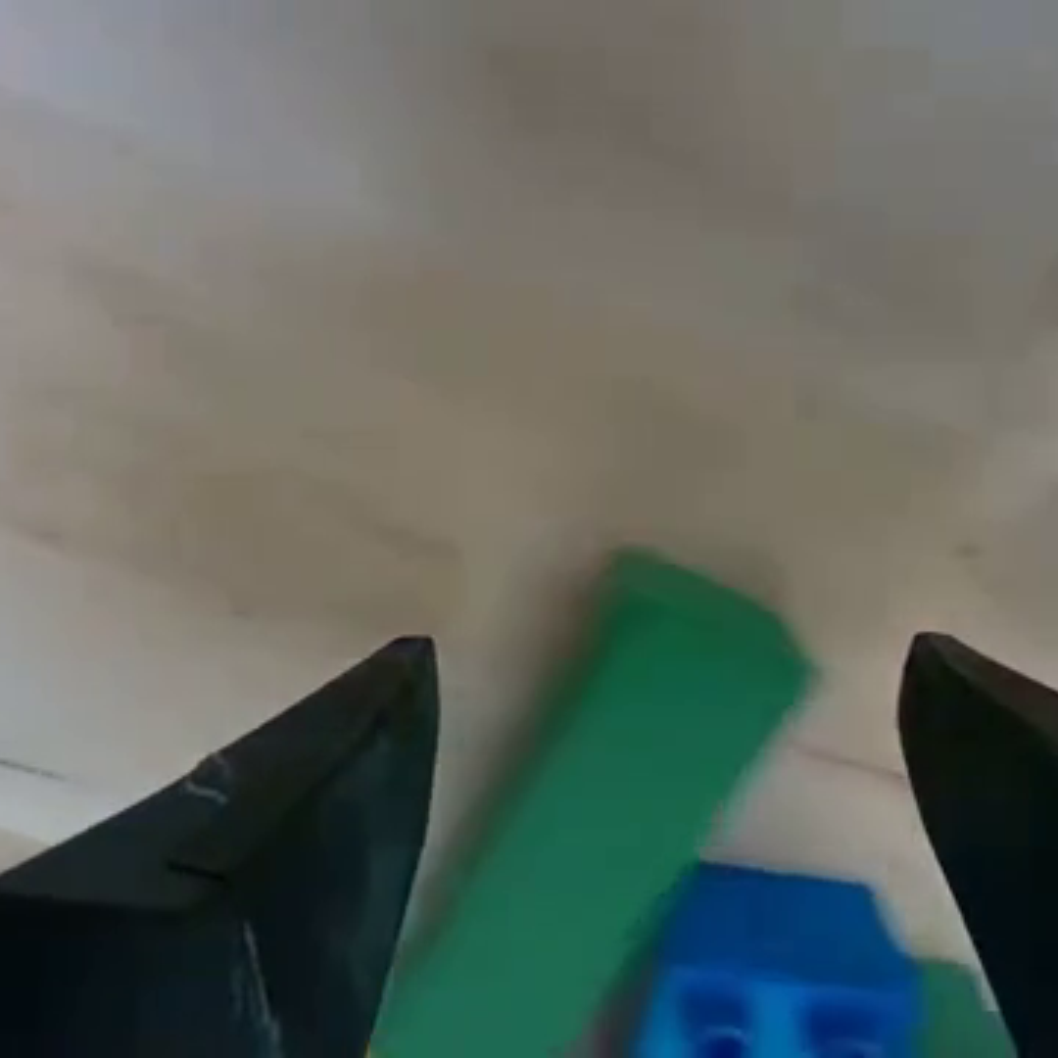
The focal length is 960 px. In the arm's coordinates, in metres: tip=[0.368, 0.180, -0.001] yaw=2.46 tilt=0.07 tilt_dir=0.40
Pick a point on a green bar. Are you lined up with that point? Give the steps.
Green bar: at (621, 780)
Going straight down, the gripper lands at: (691, 677)
Offset right in the picture ≈ -0.007 m
Offset up in the picture ≈ -0.013 m
Picture right, in the arm's axes = (cos(yaw), sin(yaw)) = (cos(2.46), sin(2.46)) = (-0.777, 0.630)
Picture up, in the arm's axes = (-sin(yaw), cos(yaw)) = (-0.630, -0.777)
Move = offset right × picture right + offset up × picture up = -0.007 × (-0.777, 0.630) + (-0.013) × (-0.630, -0.777) = (0.014, 0.006) m
Target = tip + move = (0.368, 0.180) + (0.014, 0.006) = (0.382, 0.186) m
Length of the move = √(0.014² + 0.006²) = 0.015 m
Lined up (within 0.02 m)? 0.015 < 0.02, so yes
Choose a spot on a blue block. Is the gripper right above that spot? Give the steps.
Blue block: at (774, 965)
Going straight down, the gripper lands at: (691, 677)
Offset right in the picture ≈ 0.012 m
Offset up in the picture ≈ -0.038 m
Picture right, in the arm's axes = (cos(yaw), sin(yaw)) = (cos(2.46), sin(2.46)) = (-0.777, 0.630)
Picture up, in the arm's axes = (-sin(yaw), cos(yaw)) = (-0.630, -0.777)
Move = offset right × picture right + offset up × picture up = 0.012 × (-0.777, 0.630) + (-0.038) × (-0.630, -0.777) = (0.015, 0.037) m
Target = tip + move = (0.368, 0.180) + (0.015, 0.037) = (0.383, 0.217) m
Length of the move = √(0.015² + 0.037²) = 0.040 m
Lined up (within 0.02 m)? 0.040 ≥ 0.02, so no
